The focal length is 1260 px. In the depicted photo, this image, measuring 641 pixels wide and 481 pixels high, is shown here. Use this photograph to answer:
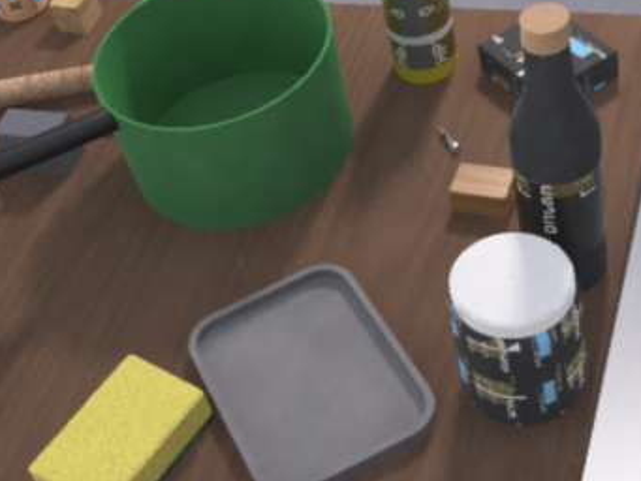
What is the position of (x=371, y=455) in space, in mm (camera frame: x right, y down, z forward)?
(34, 143, 848)

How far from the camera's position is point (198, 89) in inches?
45.48

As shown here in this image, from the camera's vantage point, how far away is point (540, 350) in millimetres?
790

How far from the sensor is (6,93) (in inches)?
46.54

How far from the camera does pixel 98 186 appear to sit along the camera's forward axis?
109.8 cm

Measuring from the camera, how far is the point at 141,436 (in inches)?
34.16

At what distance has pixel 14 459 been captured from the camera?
3.010 ft

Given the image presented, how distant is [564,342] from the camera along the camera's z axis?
31.44 inches

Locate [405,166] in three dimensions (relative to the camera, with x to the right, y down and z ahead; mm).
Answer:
(69, -61, 1042)

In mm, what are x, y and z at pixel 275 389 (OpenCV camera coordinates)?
(-33, 107, 911)

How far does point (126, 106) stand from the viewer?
108.7 centimetres

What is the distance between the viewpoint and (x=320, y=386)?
35.65 inches
